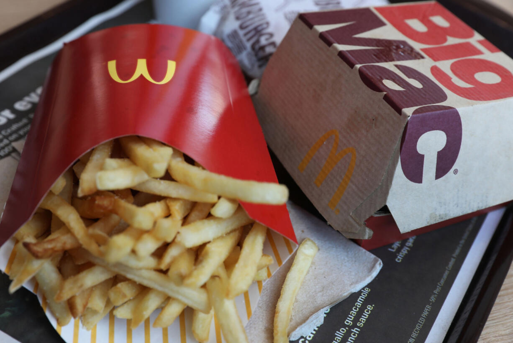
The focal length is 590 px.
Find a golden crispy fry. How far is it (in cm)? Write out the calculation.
Pixel: (160, 284)
Edge pixels: (86, 253), (209, 303)
Apparent size = √((209 - 86)² + (303 - 253)²) = 133 px
Real size ≈ 6.3 cm
Distance = focal length × real size / apparent size = 590 × 6.3 / 133 = 27.9 cm
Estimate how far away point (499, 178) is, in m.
0.349
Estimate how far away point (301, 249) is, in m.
0.325
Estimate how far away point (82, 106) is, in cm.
32.1
